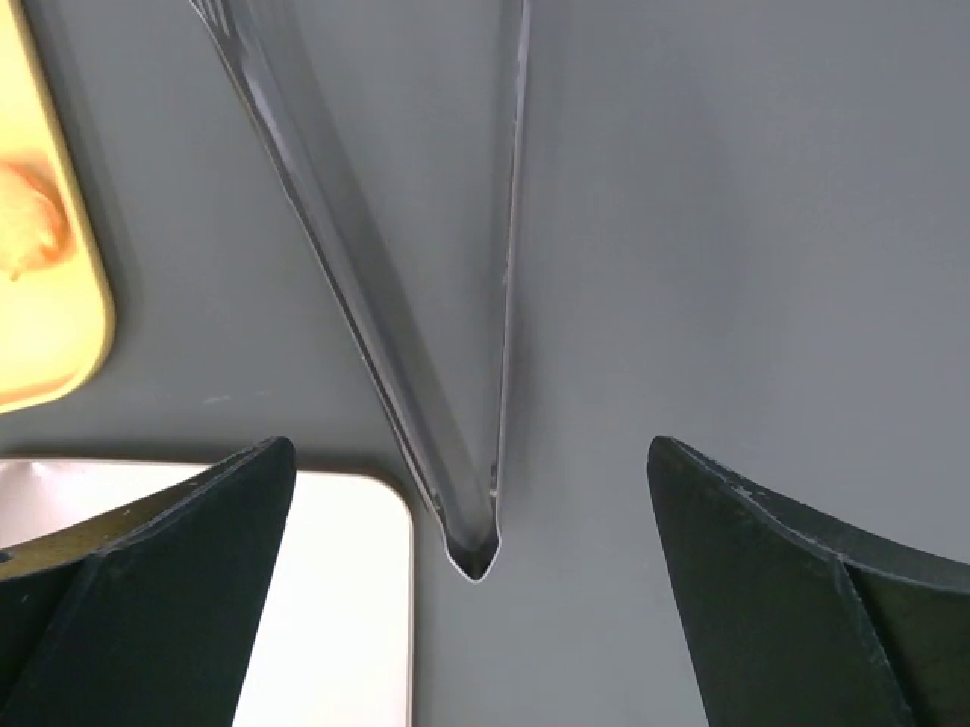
What's the spacing between the jaw tips and the yellow tray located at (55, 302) (centimeters)? Leave out the unit.
Answer:
19.3
